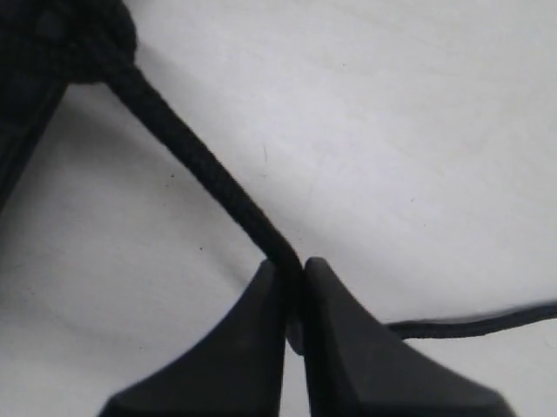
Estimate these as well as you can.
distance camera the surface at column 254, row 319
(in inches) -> 3.3
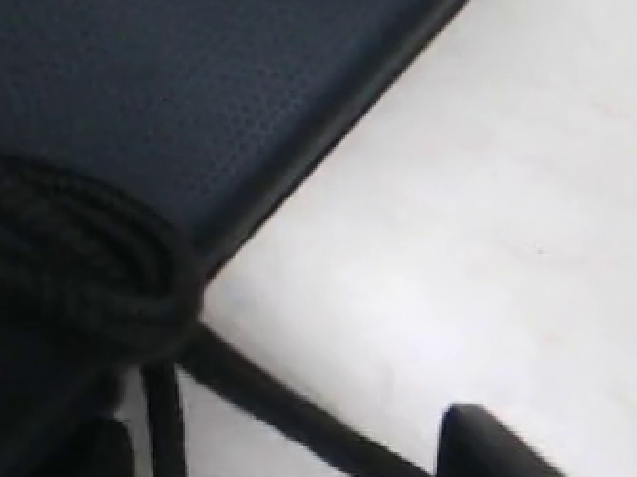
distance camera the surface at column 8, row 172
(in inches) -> 4.7
